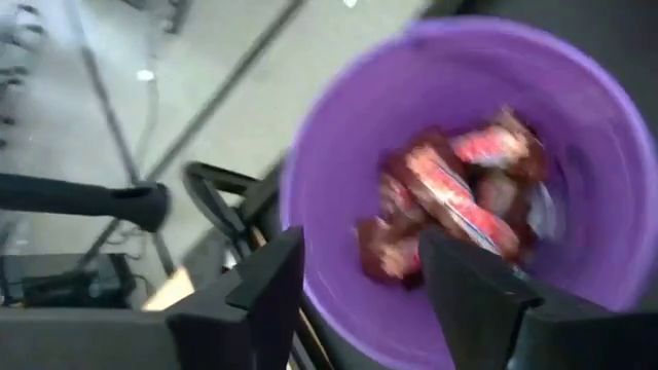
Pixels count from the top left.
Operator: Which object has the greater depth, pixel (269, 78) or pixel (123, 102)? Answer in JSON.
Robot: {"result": "pixel (123, 102)"}
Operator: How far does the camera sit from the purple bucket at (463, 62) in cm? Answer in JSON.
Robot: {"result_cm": 15.8}
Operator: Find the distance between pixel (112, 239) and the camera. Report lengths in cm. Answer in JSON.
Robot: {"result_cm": 188.7}
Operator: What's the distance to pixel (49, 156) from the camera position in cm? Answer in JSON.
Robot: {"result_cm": 243.7}
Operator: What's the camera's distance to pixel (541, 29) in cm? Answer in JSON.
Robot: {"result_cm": 23.0}
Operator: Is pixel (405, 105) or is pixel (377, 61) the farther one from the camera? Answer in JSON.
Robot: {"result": "pixel (405, 105)"}
